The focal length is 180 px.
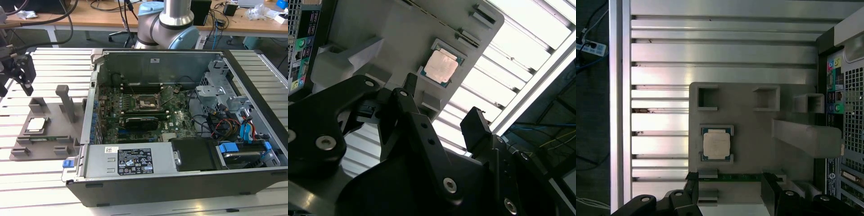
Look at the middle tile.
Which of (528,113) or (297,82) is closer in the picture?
(297,82)

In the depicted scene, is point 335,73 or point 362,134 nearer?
point 335,73

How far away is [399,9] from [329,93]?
0.698 ft

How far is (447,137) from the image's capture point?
1.205 ft

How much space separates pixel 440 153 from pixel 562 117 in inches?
60.17

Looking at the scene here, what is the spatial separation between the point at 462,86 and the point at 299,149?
10.92 inches

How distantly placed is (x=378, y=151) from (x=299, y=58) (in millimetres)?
229

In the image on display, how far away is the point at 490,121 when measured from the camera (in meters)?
0.35

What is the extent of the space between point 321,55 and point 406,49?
0.15 meters

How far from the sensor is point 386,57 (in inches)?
11.14

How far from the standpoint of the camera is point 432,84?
0.30m

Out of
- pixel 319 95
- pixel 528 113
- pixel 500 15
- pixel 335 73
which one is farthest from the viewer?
pixel 528 113

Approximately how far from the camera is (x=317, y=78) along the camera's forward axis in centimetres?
15.4

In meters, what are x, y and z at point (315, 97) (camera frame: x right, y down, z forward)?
(-0.051, -0.004, 0.078)

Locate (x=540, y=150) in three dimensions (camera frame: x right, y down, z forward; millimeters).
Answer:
(872, 346, 1406)

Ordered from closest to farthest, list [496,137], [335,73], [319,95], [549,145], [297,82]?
[319,95]
[496,137]
[335,73]
[297,82]
[549,145]

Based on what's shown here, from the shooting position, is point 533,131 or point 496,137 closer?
point 496,137

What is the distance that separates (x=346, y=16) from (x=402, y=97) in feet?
0.72

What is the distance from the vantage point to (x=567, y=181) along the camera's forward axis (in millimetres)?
1141

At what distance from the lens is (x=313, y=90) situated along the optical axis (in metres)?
0.30

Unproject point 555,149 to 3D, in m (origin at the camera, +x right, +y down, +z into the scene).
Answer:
(1.003, 0.344, 1.422)

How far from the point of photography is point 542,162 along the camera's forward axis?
1.33m

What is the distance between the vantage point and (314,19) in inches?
9.42
